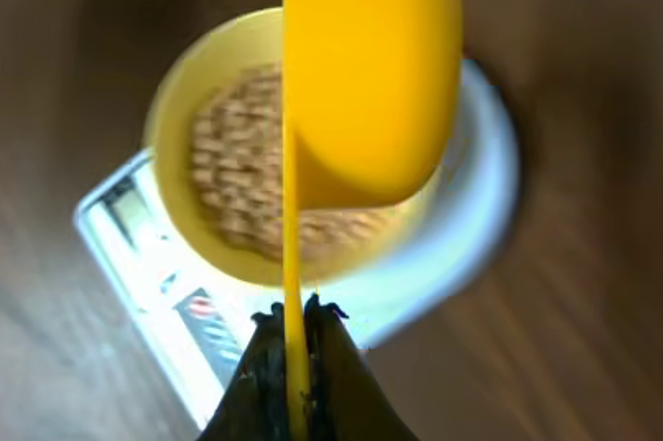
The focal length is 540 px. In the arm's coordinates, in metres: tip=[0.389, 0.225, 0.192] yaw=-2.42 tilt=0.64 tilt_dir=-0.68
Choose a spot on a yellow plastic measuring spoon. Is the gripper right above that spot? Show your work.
Yellow plastic measuring spoon: at (372, 40)
Spot straight below the gripper: (332, 305)
Gap right in the image ≈ 0.017 m
Gap up in the image ≈ 0.059 m
Image right, in the arm's axes = (cos(yaw), sin(yaw)) = (cos(-2.42), sin(-2.42)) = (-0.751, -0.661)
Image up, in the arm's axes = (-sin(yaw), cos(yaw)) = (0.661, -0.751)
Move = gap right · image right + gap up · image up = 0.017 · (-0.751, -0.661) + 0.059 · (0.661, -0.751) = (0.026, -0.056) m
Goal = tip + move = (0.389, 0.225) + (0.026, -0.056) = (0.415, 0.169) m
Length of the move = √(0.026² + (-0.056)²) = 0.062 m
Lined up (within 0.02 m)? 0.062 ≥ 0.02, so no
